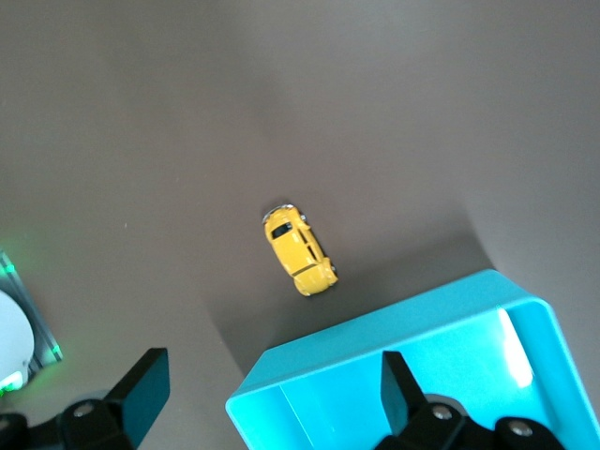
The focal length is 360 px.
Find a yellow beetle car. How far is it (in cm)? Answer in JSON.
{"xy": [288, 233], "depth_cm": 39.0}
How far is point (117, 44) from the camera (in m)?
0.40
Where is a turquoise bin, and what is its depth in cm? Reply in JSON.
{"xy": [480, 342], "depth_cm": 41.4}
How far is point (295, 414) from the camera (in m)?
0.48
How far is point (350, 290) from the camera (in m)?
0.42
